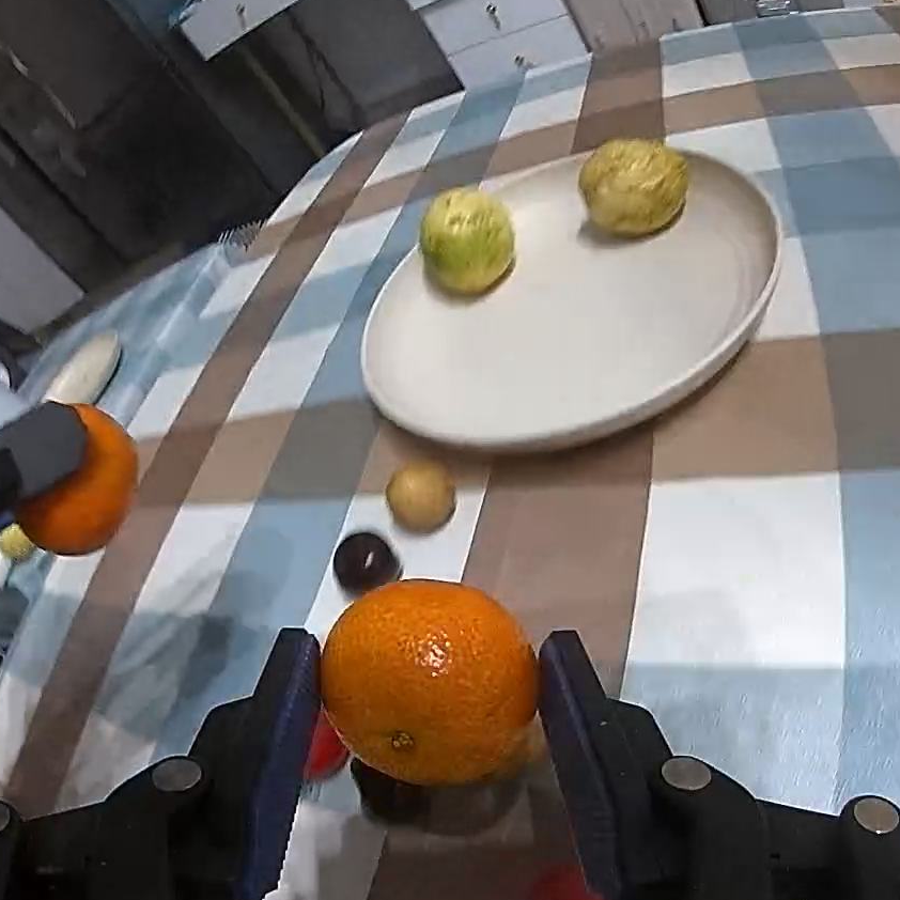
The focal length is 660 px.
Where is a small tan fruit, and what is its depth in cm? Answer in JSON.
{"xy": [423, 493], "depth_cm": 25.3}
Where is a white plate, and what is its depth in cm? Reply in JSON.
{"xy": [595, 334], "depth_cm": 27.8}
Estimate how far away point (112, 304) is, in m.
1.118
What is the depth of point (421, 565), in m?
0.259
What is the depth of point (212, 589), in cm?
31.7
